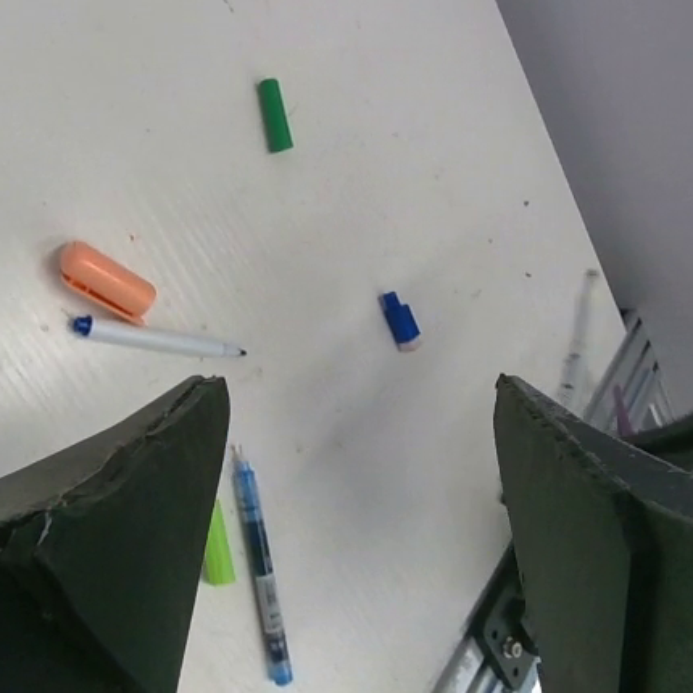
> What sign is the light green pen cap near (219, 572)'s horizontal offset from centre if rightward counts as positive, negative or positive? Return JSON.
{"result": "negative"}
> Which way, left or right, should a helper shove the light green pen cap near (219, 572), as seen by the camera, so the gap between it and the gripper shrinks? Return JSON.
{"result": "right"}
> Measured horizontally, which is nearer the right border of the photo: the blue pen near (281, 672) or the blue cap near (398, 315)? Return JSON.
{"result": "the blue cap"}
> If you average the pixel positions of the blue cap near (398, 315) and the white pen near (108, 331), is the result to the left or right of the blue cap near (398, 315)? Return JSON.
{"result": "left"}
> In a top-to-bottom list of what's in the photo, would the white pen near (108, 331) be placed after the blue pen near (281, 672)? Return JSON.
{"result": "no"}
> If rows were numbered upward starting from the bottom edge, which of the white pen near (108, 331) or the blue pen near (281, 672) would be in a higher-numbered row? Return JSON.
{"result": "the white pen"}
